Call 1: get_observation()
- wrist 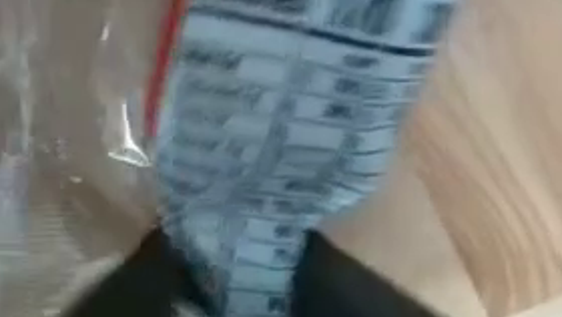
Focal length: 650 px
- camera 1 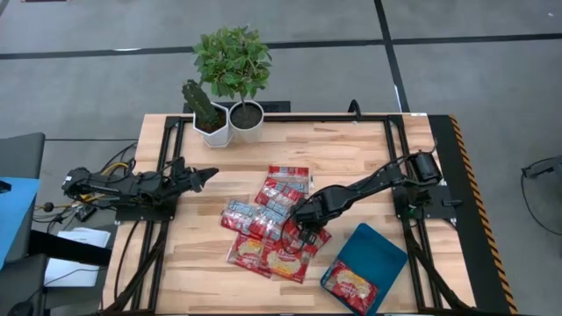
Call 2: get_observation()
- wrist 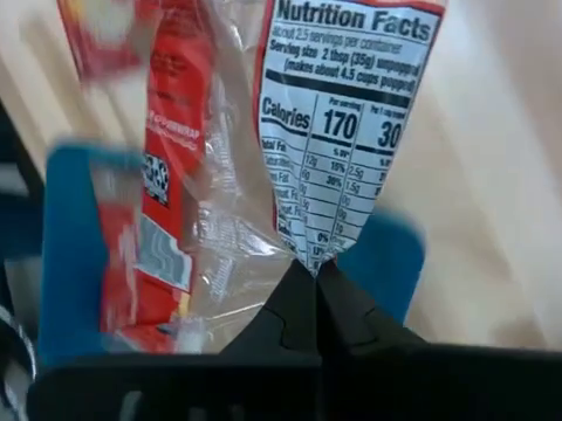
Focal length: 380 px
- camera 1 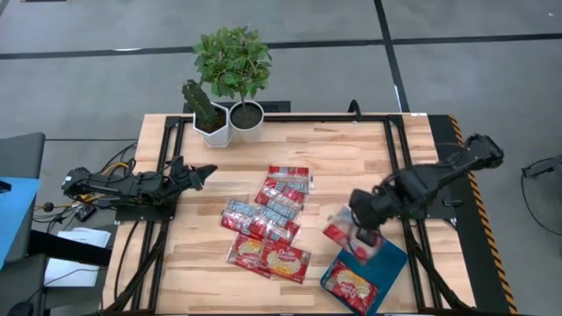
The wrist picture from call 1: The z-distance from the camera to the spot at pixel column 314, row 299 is 8.7 centimeters.
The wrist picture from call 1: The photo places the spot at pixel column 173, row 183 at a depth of 9.0 centimeters.
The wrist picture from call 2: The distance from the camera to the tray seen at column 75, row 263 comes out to 28.7 centimeters.
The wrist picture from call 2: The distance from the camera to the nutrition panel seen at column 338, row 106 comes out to 8.9 centimeters.
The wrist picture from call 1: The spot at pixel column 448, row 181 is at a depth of 10.0 centimeters.
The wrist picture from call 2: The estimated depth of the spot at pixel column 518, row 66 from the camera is 23.0 centimeters.
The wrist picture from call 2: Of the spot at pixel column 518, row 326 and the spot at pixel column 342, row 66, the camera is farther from the spot at pixel column 518, row 326.
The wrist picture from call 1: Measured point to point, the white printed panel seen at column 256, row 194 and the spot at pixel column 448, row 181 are 2.9 centimeters apart.
